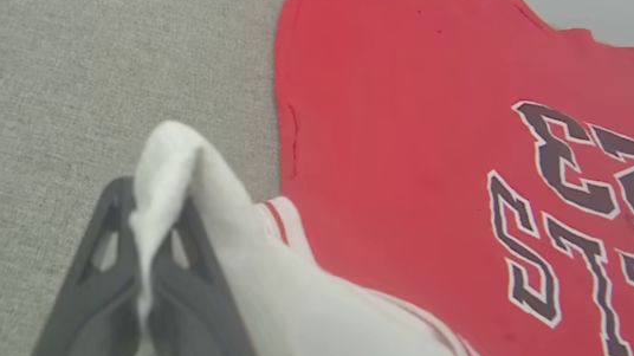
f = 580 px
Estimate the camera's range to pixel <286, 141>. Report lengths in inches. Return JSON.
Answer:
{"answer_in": 10.2}
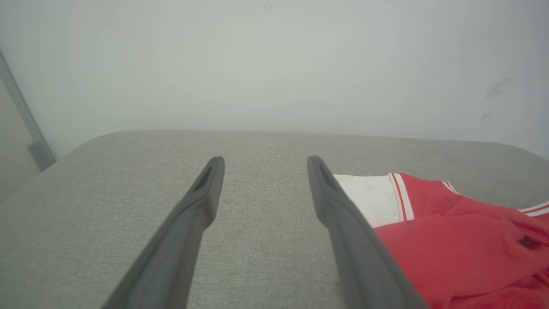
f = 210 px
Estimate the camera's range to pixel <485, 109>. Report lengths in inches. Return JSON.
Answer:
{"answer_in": 25.7}
